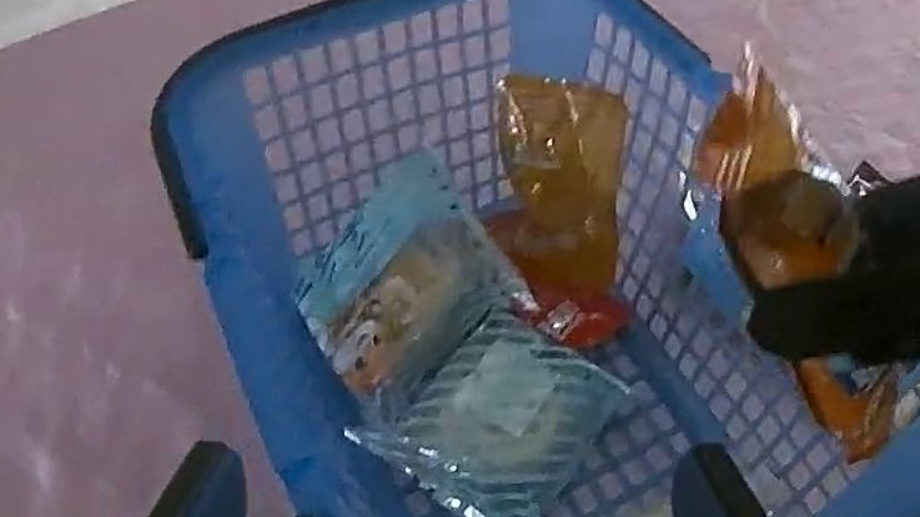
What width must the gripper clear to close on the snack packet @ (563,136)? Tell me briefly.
My estimate is 4.4 centimetres.
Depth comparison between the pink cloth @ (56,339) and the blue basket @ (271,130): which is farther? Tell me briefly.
The more distant is the pink cloth.
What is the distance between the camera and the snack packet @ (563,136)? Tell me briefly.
The depth is 29.2 centimetres.
